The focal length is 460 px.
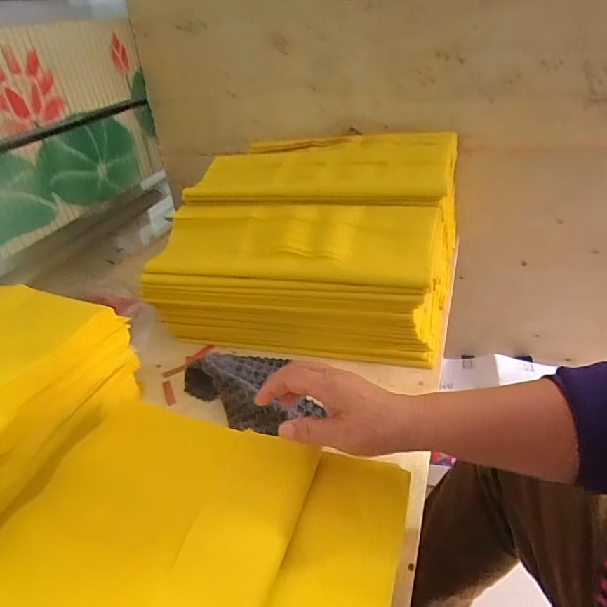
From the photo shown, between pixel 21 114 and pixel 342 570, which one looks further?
pixel 21 114

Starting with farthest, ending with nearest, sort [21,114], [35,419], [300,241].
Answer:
1. [21,114]
2. [300,241]
3. [35,419]

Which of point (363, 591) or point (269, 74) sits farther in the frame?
point (269, 74)

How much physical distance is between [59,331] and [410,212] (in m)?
0.424

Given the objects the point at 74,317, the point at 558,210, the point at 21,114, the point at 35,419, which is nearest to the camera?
the point at 35,419

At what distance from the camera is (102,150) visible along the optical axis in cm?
87.2

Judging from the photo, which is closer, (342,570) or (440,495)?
(342,570)

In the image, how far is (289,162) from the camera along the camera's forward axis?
2.272ft

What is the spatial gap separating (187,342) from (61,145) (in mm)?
421

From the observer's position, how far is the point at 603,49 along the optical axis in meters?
0.730

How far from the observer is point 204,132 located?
3.275 feet

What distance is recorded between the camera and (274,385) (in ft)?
1.271

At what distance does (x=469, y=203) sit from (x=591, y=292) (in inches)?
11.90

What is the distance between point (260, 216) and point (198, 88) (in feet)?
1.539

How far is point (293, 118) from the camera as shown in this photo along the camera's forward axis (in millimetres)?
895

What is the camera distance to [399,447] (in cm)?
35.3

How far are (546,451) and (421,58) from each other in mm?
688

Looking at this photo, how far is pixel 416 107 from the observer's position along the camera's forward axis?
82.0cm

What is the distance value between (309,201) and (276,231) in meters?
0.071

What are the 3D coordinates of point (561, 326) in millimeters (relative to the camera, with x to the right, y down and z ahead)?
(526, 47, 927)

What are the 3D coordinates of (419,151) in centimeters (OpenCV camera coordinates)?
(17.5, -22.9, 68.7)

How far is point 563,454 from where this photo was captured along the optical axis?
0.339 meters

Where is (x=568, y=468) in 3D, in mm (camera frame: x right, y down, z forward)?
(198, 123, 340)
